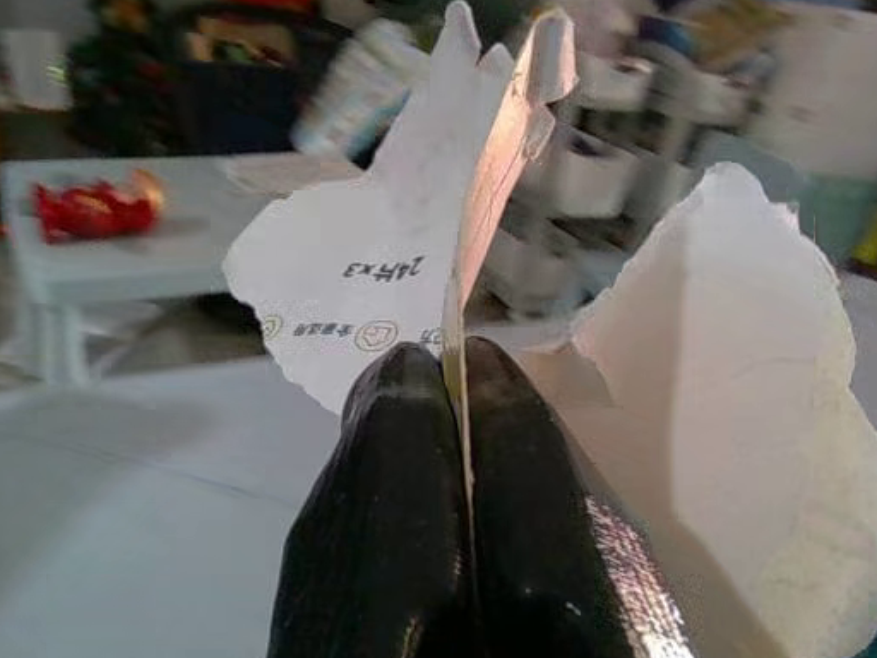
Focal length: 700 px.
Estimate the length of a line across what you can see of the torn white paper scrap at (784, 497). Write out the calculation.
Real span ≈ 6.6 cm
Endpoints: (640, 250), (868, 641)
Span in pixels = √((868 - 640)² + (641 - 250)²) = 453 px
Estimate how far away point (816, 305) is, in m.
0.092
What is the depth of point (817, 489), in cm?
8.2
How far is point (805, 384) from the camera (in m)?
0.088
